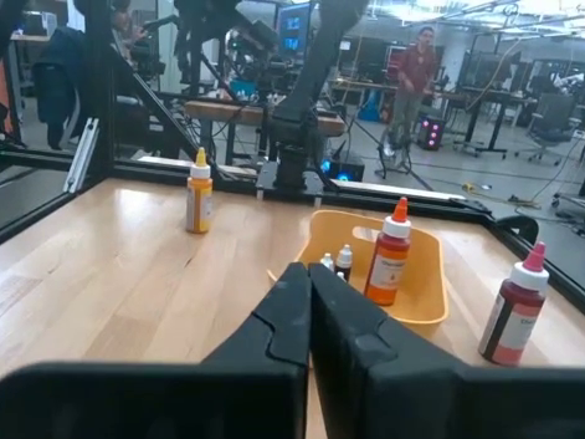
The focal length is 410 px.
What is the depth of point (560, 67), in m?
3.733
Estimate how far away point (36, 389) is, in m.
0.036
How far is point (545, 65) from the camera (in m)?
3.773
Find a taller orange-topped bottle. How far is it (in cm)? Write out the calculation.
Pixel: (391, 249)
Opposite edges: (375, 247), (407, 255)
Size in pixels = sqrt((407 - 375)^2 + (255 - 247)^2) = 33 px
Actual size: about 3.3 cm
Distance from the camera = focal length * actual size / size in pixels = 410 * 3.3 / 33 = 41.0 cm
